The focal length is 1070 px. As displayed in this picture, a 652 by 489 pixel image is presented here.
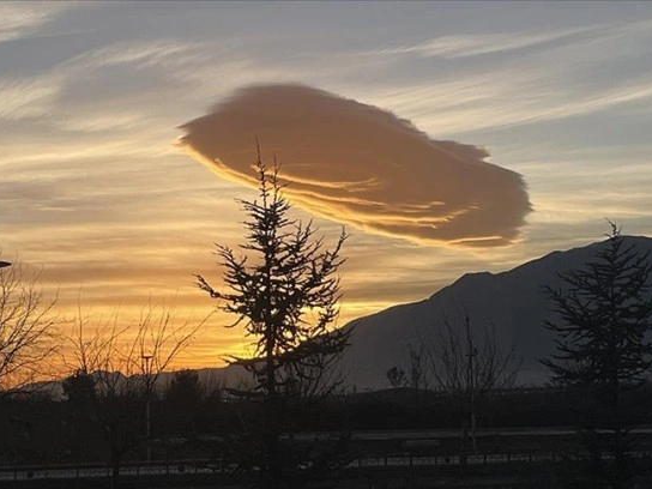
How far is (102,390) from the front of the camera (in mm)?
43276

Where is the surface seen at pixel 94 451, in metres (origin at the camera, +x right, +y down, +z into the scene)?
(-13.47, 12.01, 62.01)

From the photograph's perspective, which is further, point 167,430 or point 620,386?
point 167,430

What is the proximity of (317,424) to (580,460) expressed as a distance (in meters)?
9.97

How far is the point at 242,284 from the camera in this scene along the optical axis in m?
24.4

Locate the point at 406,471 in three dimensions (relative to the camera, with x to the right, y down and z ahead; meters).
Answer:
(3.66, 10.29, 48.54)

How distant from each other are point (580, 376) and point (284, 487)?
35.3 feet

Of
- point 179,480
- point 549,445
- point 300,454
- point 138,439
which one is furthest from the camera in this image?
point 549,445

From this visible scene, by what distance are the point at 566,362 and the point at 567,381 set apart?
12.7ft

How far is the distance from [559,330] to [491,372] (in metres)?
39.9

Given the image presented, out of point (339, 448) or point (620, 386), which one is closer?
point (339, 448)

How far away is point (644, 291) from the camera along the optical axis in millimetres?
32109

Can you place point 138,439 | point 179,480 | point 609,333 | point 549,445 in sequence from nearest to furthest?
point 609,333 < point 138,439 < point 179,480 < point 549,445

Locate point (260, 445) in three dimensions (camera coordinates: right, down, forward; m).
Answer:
(-1.44, 4.43, 23.63)

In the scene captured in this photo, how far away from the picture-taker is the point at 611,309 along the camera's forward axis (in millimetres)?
30578

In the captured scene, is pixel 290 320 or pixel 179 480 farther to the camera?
pixel 179 480

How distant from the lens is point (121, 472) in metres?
51.1

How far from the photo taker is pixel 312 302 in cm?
2437

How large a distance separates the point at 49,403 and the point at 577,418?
37870 mm

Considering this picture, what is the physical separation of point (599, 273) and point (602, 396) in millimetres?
3482

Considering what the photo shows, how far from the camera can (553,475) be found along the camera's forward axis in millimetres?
44358

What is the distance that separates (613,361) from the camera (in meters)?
30.1

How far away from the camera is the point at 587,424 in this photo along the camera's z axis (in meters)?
30.2
